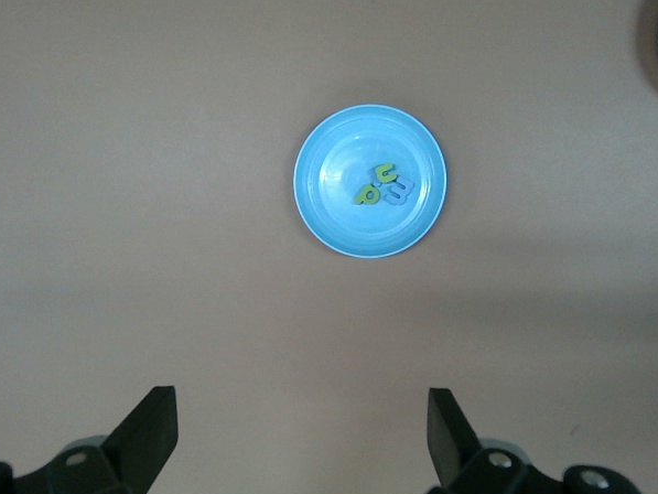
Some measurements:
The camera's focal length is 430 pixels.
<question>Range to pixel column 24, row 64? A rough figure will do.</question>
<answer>60 cm or so.</answer>
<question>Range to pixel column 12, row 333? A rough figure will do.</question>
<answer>65 cm or so.</answer>
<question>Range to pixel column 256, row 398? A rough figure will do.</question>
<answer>63 cm or so.</answer>
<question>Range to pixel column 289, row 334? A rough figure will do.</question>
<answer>62 cm or so.</answer>
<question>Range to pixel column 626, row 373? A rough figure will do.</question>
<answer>59 cm or so.</answer>
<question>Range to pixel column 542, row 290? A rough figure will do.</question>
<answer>59 cm or so.</answer>
